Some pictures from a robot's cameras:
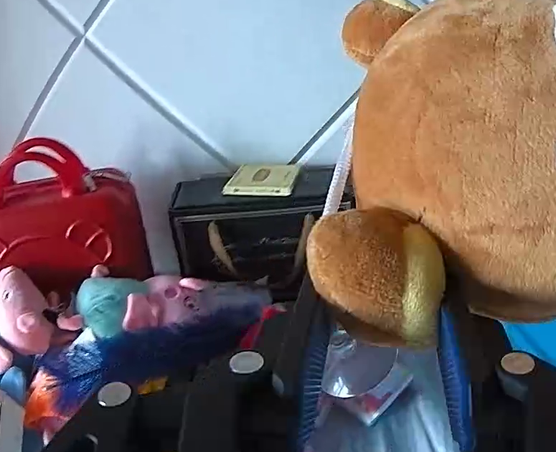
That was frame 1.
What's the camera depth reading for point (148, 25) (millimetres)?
631
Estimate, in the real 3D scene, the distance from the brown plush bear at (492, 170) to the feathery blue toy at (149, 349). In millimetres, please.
456
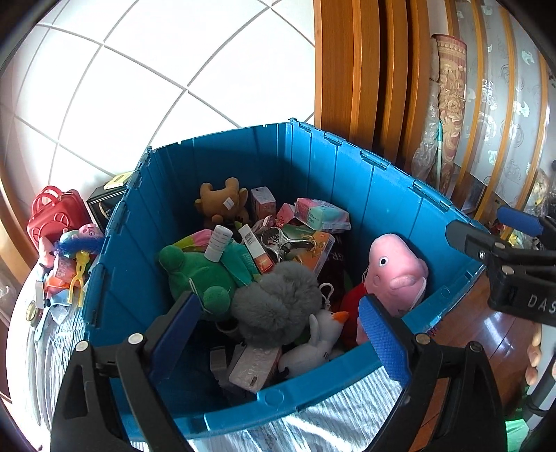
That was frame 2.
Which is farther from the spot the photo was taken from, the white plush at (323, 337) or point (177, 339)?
white plush at (323, 337)
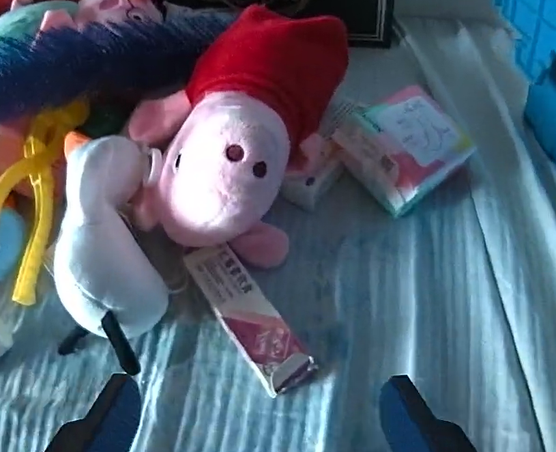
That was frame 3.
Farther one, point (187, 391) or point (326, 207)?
point (326, 207)
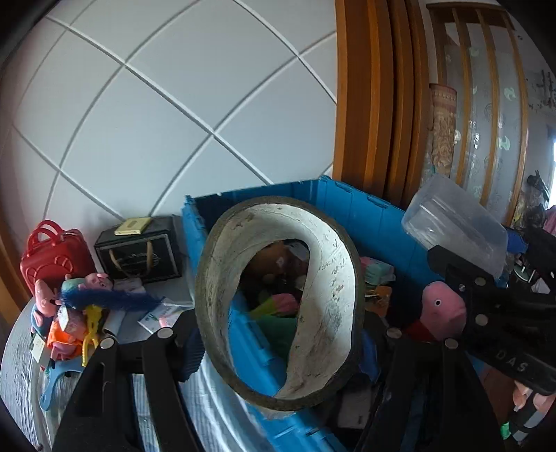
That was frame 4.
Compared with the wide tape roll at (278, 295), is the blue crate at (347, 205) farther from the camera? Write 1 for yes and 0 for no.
1
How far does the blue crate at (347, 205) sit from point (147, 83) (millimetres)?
707
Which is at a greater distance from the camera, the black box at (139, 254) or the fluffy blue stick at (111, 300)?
black box
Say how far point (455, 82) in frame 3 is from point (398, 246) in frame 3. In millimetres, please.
222
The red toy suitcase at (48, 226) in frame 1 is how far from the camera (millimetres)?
550
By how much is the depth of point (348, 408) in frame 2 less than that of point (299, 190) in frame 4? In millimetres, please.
322
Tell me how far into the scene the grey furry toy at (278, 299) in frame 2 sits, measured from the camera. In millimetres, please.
270
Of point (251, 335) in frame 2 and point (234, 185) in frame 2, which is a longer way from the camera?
point (234, 185) in frame 2
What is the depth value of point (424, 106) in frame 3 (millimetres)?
284
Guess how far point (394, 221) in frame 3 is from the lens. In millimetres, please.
282
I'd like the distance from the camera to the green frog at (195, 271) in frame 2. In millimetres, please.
278
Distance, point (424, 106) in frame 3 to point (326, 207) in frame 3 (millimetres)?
104
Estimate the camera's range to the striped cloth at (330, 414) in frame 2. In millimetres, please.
266
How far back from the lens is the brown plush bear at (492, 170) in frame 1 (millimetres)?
97
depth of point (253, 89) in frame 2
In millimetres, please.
602
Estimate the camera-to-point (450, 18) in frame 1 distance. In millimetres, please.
108
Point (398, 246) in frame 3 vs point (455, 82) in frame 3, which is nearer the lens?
point (398, 246) in frame 3
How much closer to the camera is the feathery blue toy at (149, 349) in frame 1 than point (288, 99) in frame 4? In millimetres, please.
151
